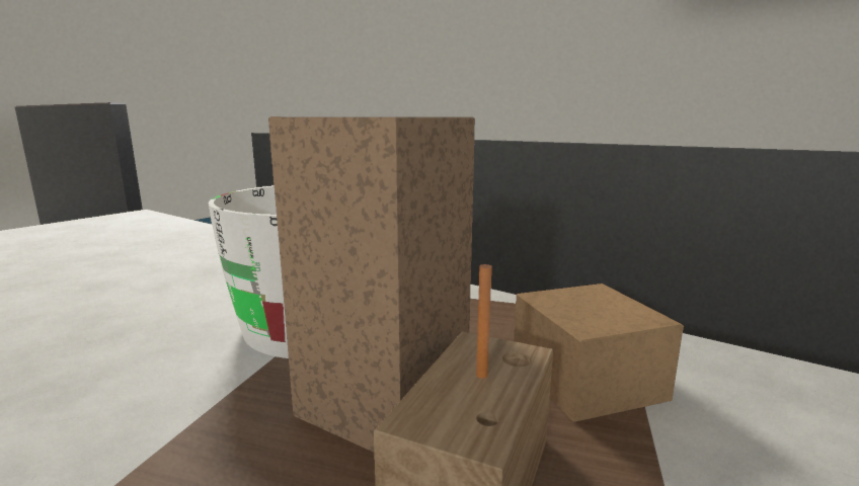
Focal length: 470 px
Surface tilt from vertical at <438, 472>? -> about 0 degrees
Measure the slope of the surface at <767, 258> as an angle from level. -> about 90 degrees
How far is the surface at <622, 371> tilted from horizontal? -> about 90 degrees
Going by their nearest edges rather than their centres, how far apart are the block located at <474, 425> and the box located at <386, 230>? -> about 7 millimeters
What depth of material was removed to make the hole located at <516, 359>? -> about 3 millimeters
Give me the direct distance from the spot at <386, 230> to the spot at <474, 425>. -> about 92 millimeters
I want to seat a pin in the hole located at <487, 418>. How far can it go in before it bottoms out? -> about 5 millimeters
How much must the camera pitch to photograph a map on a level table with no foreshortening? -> about 75 degrees
